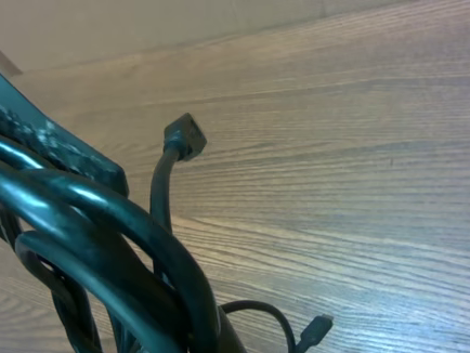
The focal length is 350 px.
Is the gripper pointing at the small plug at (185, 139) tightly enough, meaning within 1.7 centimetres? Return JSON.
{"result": false}
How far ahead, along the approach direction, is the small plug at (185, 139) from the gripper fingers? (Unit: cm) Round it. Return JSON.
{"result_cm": 7}
